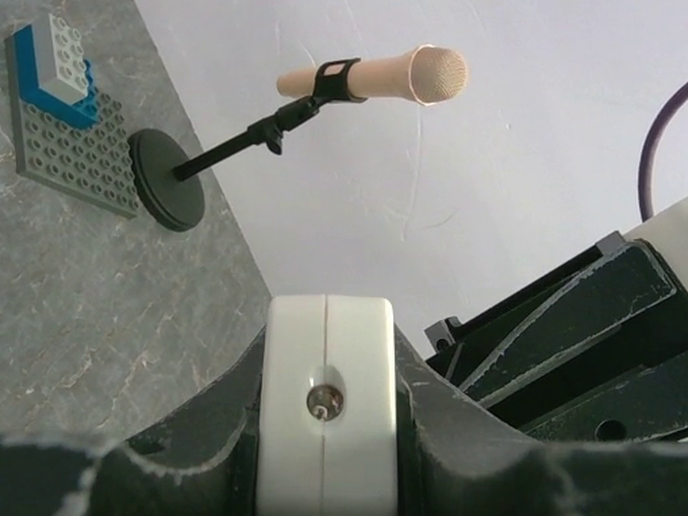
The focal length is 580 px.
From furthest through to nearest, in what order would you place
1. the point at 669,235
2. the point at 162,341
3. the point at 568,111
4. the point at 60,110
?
the point at 568,111 → the point at 162,341 → the point at 60,110 → the point at 669,235

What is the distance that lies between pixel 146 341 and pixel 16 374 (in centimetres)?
14.1

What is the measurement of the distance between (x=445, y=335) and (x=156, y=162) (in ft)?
1.445

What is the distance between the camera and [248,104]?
0.788 m

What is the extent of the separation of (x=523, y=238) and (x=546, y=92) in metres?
0.187

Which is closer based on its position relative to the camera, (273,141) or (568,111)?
(273,141)

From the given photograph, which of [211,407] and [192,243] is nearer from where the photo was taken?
[211,407]

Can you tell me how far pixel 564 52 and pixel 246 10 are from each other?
40.6 centimetres

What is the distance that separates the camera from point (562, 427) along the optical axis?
0.608ft

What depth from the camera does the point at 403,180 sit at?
0.780m

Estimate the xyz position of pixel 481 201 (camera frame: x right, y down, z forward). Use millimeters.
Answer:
(182, -74, 770)

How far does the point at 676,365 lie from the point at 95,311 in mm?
407

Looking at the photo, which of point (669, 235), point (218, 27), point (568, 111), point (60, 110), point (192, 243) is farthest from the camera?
point (218, 27)

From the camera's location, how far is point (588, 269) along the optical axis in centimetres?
20.0

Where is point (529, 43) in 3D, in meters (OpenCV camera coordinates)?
(0.227, -0.263, 0.711)

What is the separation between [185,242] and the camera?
62.8 centimetres

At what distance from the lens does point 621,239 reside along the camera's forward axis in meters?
0.207

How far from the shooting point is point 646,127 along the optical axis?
28.01 inches

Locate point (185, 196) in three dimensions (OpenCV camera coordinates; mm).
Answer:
(-171, -67, 629)

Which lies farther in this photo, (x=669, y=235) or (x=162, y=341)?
(x=162, y=341)

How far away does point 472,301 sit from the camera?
80.5 centimetres

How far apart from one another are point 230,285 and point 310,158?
21.7cm

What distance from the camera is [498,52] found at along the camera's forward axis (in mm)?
720
